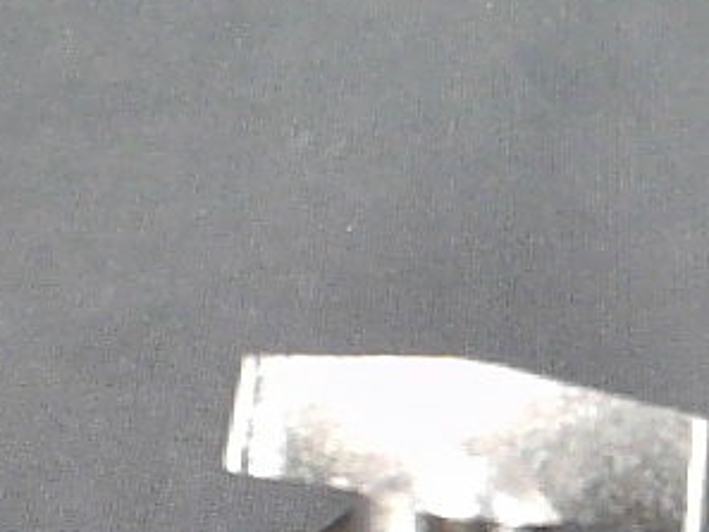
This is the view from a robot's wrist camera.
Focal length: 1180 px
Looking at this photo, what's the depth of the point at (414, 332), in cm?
about 50.6 centimetres
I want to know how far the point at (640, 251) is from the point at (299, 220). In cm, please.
about 15.4 centimetres
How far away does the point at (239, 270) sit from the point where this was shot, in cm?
about 52.5 centimetres
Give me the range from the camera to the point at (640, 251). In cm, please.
about 52.4 centimetres
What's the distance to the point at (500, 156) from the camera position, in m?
about 0.557 metres
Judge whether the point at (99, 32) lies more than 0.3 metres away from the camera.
yes
